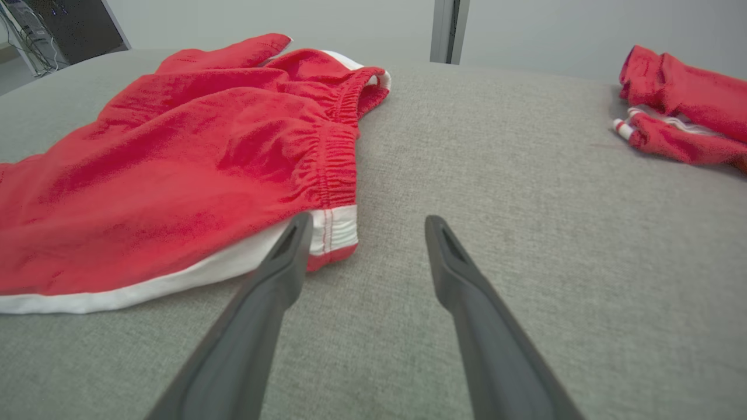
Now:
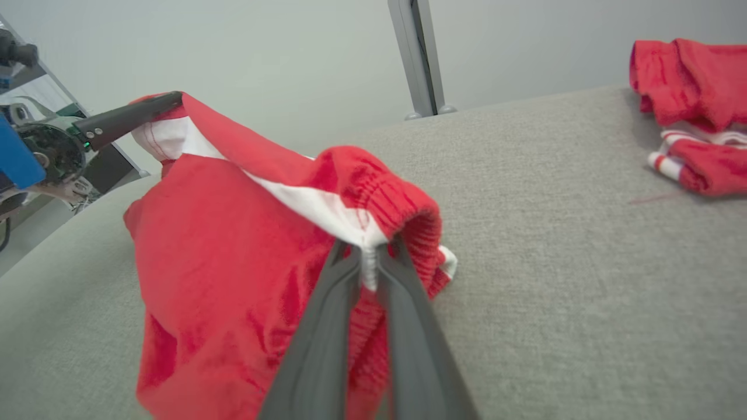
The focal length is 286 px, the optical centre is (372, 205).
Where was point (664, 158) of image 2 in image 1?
[624, 124]
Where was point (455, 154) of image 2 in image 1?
[471, 90]
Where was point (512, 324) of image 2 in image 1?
[493, 188]
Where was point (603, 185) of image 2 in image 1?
[577, 132]
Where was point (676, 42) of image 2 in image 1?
[663, 55]
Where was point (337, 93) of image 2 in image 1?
[362, 26]
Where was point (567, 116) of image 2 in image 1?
[564, 89]
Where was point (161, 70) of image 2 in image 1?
out of view
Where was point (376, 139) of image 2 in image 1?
[403, 66]
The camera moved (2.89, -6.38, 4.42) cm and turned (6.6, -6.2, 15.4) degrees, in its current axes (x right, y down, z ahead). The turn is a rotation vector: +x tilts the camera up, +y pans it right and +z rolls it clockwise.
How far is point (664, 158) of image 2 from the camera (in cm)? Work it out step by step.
In image 1: (624, 124)
Lens distortion: too large to triangulate
Depth by eye ~ 15.1 cm
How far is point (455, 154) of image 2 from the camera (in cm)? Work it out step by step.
In image 1: (471, 90)
Lens distortion: small
Corrected for the turn = (471, 90) rotated by (-6.6, 6.2, -15.4) degrees = (471, 97)
Parallax in y = 97 - 154 = -57 px
Pixels from centre = 97 - 205 = -108 px
Depth = (focal length * move down - pixels from centre * move ahead) / parallax = (286 * (-6.38) - (-108) * 4.42) / (-57) = (-1824.68 - (-477.36)) / (-57) = -1347.32 / (-57) = 23.6 cm
